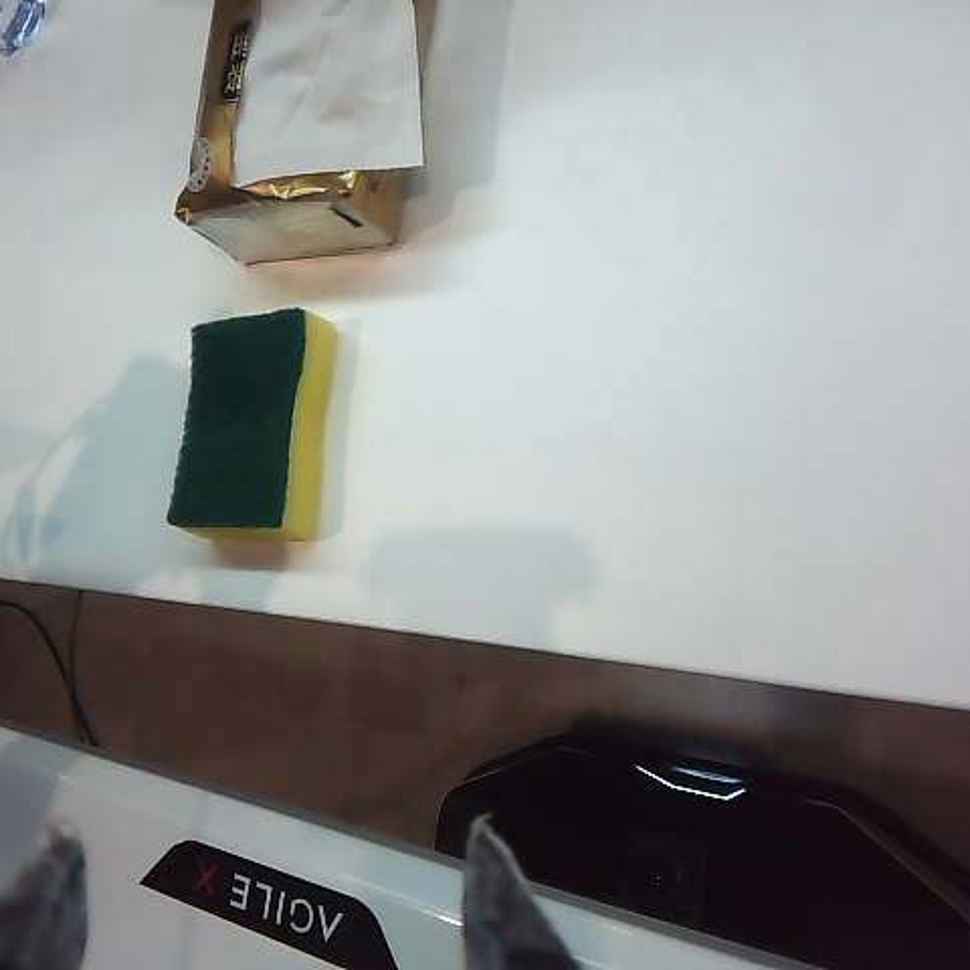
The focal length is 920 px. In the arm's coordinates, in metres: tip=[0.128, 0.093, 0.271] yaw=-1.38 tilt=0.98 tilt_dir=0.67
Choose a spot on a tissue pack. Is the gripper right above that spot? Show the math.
Tissue pack: at (304, 122)
Where the gripper would land: (960, 764)
Gap right in the image ≈ -0.156 m
Gap up in the image ≈ 0.269 m
Image right, in the arm's axes = (cos(yaw), sin(yaw)) = (cos(-1.38), sin(-1.38)) = (0.190, -0.982)
Image up, in the arm's axes = (-sin(yaw), cos(yaw)) = (0.982, 0.190)
Move = gap right × image right + gap up × image up = -0.156 × (0.190, -0.982) + 0.269 × (0.982, 0.190) = (0.235, 0.204) m
Target = tip + move = (0.128, 0.093) + (0.235, 0.204) = (0.363, 0.297) m
Length of the move = √(0.235² + 0.204²) = 0.311 m
Lined up (within 0.02 m)? 0.311 ≥ 0.02, so no
